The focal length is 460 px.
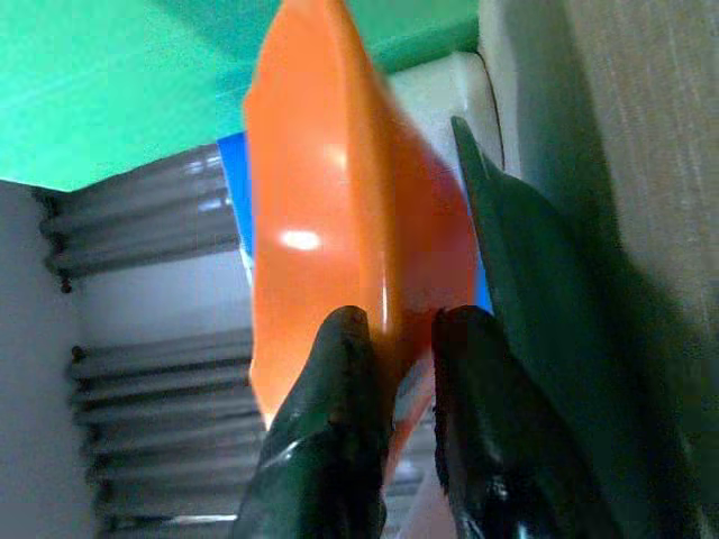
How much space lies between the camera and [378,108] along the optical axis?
0.308ft

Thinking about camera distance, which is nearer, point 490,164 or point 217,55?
point 490,164

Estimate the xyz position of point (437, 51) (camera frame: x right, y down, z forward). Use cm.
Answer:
(6.1, -16.9, 35.4)

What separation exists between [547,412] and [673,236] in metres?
0.04

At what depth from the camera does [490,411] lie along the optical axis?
66 mm

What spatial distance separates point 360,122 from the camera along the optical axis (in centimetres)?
9.3

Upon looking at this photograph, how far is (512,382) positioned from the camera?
0.07 metres

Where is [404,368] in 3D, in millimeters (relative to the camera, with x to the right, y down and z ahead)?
(8, 19, 84)

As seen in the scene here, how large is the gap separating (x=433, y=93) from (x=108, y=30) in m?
0.22

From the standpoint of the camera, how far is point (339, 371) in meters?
0.07

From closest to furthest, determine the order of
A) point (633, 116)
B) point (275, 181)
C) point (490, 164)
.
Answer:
point (633, 116) → point (490, 164) → point (275, 181)

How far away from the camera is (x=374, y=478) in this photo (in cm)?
6.7

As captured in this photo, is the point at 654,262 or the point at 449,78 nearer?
the point at 654,262

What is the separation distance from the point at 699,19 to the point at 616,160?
0.04 metres

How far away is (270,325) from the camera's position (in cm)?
24.1

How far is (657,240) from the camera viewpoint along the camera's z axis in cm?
8.9

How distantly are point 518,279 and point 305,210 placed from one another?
0.413 ft

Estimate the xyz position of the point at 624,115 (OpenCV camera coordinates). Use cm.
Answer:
(5.5, -3.2, 9.4)

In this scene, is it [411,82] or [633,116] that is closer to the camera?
[633,116]

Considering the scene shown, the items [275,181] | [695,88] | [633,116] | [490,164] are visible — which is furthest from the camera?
[275,181]

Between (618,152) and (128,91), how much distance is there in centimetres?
35.9

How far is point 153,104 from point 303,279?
0.852ft

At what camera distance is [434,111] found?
343mm
